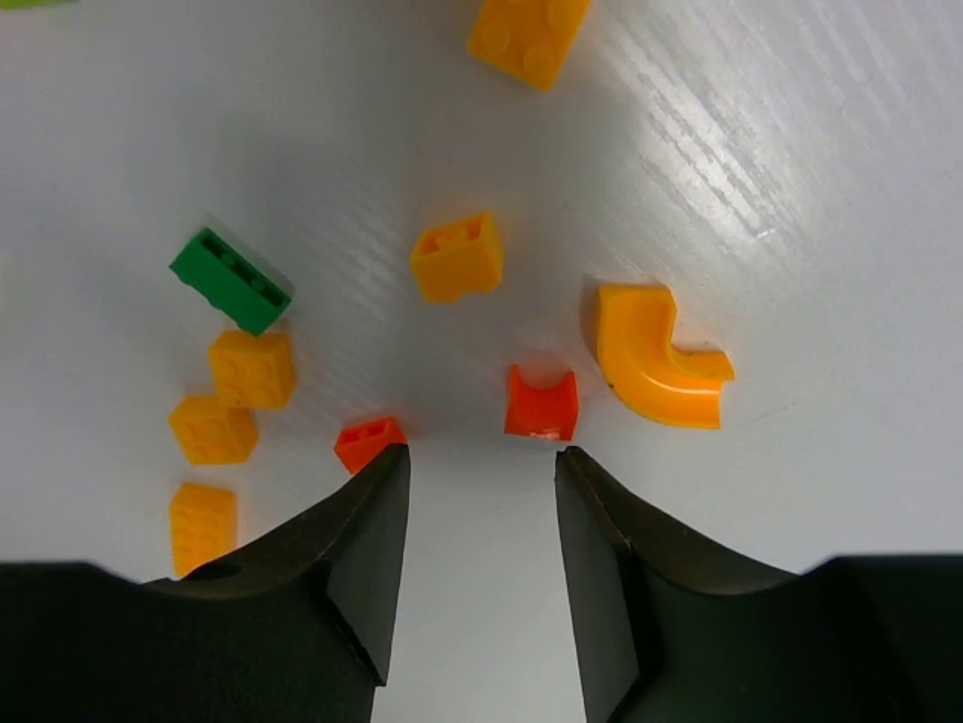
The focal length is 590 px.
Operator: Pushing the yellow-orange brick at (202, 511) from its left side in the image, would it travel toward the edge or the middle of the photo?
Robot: The middle.
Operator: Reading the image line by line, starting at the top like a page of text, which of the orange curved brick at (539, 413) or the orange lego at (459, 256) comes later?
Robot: The orange curved brick.
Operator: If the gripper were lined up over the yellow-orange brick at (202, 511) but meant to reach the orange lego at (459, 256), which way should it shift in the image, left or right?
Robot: Right.
